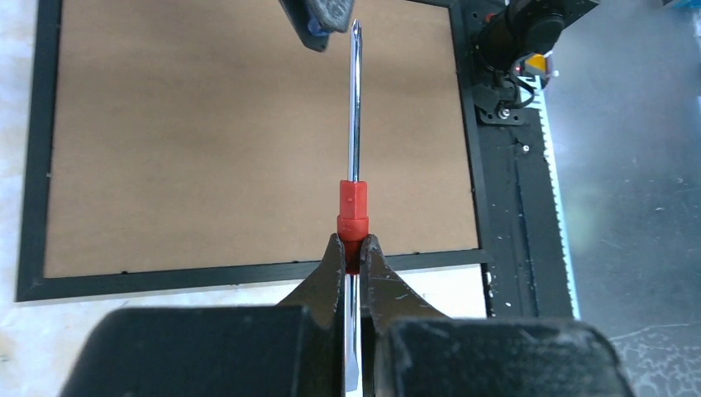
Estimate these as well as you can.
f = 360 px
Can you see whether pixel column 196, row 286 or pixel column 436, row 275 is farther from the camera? Pixel column 436, row 275
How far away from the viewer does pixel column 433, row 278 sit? About 15.5 inches
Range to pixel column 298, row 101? About 14.6 inches
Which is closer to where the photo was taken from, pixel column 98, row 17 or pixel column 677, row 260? Pixel column 98, row 17
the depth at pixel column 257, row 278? About 12.8 inches
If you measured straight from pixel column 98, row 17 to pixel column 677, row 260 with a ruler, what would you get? About 30.6 inches
